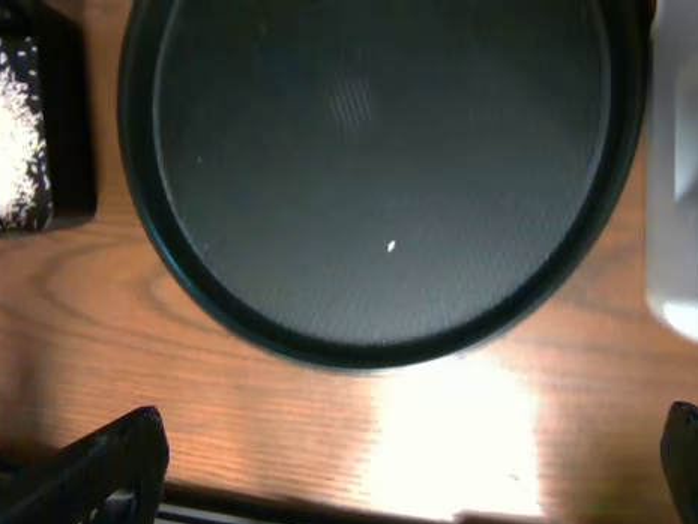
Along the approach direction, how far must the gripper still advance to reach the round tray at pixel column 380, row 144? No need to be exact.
~26 cm
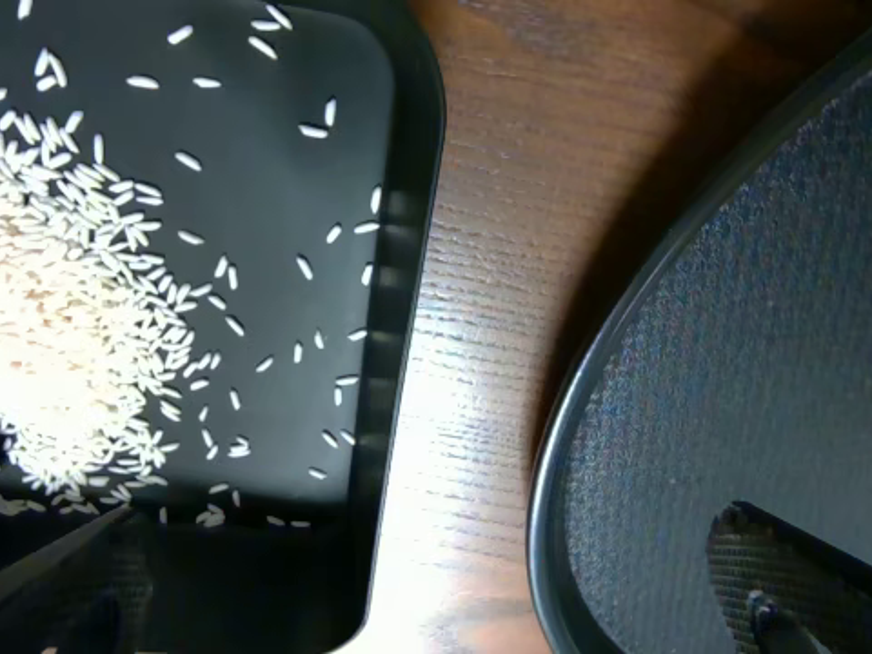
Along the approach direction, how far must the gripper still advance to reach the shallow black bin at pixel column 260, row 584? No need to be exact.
~7 cm
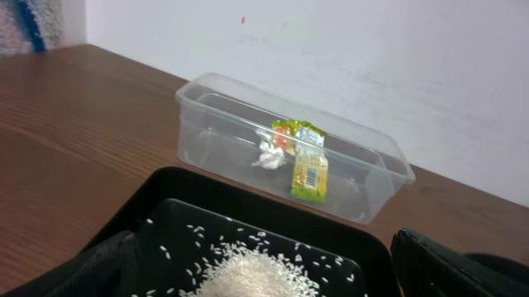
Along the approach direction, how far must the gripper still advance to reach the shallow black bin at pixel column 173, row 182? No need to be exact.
~18 cm
